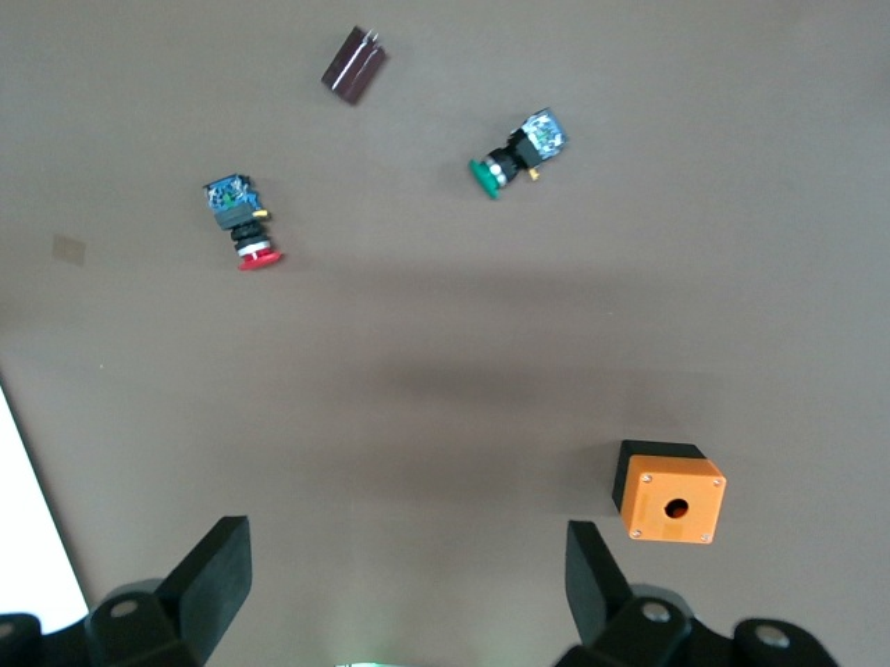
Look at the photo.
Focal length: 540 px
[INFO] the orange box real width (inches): 3.8
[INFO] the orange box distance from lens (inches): 19.0
